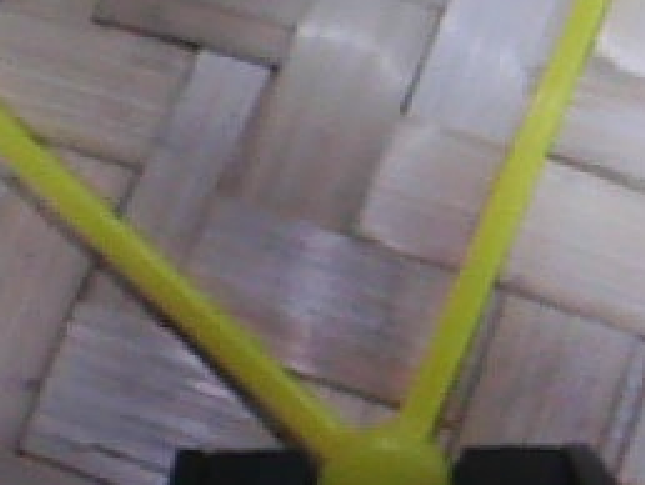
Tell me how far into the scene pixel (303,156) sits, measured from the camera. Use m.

0.139

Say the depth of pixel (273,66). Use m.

0.143

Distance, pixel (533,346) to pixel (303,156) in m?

0.033

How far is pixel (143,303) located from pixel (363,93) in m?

0.035

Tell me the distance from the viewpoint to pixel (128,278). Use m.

0.136

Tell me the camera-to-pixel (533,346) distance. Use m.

0.134

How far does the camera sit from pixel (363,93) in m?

0.141

